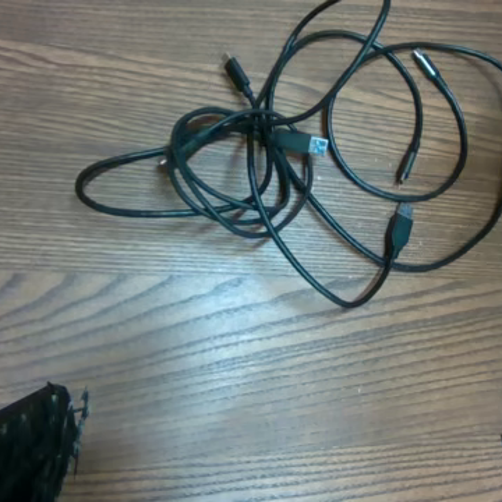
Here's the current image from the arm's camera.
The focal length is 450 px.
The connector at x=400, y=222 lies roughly 0.281 m from the fingertips.
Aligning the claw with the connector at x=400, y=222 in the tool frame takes 0.081 m to the right and 0.065 m down.
